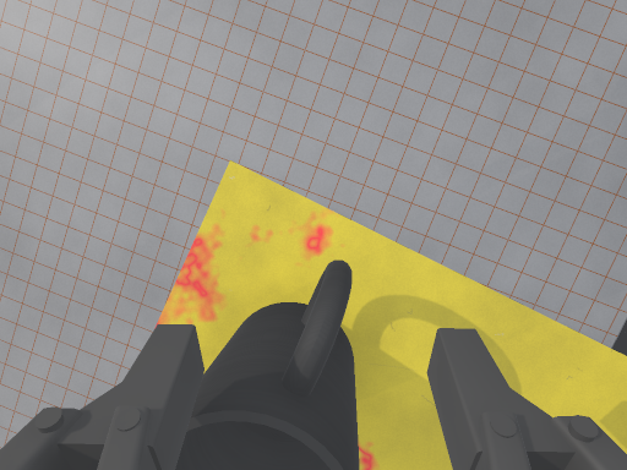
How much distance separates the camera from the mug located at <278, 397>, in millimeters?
117 mm
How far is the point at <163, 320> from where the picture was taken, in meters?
0.216 m
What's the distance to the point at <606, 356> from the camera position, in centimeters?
20.0 cm
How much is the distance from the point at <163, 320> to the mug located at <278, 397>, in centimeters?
12.1 cm
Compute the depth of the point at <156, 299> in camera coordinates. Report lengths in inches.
8.5 in
